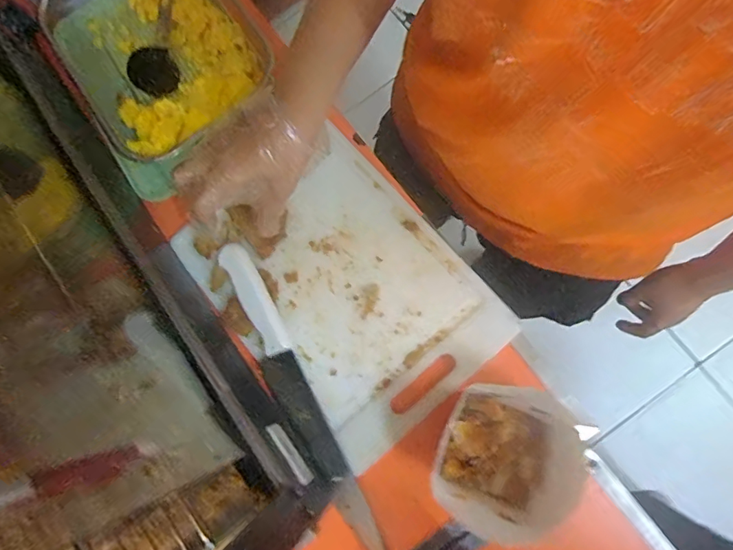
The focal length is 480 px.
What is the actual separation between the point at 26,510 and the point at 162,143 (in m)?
0.392

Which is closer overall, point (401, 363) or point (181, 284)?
point (401, 363)

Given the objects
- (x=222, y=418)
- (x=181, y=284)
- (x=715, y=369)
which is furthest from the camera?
(x=715, y=369)

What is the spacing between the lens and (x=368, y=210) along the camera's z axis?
56.0 cm

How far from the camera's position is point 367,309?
1.765 feet

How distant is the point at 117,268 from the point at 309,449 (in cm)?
30.5

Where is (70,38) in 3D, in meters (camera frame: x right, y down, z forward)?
(-0.387, -0.310, 0.630)

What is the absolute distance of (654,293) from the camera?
0.603m

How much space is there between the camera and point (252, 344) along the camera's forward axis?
53.7cm

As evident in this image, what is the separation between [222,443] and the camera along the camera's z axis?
1.641 feet

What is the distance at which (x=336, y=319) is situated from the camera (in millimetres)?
542

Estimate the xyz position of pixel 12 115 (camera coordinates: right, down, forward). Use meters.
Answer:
(-0.428, -0.193, 0.582)

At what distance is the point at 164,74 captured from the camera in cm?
61.8

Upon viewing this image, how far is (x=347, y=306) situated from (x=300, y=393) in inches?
4.23

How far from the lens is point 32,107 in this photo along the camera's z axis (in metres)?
0.603

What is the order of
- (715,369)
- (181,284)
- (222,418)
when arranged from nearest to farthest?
(222,418), (181,284), (715,369)

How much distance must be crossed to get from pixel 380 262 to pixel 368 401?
0.504 ft

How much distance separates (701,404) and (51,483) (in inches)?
39.77

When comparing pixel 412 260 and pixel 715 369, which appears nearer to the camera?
pixel 412 260

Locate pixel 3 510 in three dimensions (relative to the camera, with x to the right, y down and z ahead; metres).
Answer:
(-0.335, 0.218, 0.445)

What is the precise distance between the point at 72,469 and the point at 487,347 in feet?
1.444

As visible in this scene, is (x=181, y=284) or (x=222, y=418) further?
(x=181, y=284)

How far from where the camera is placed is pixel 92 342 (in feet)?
1.713
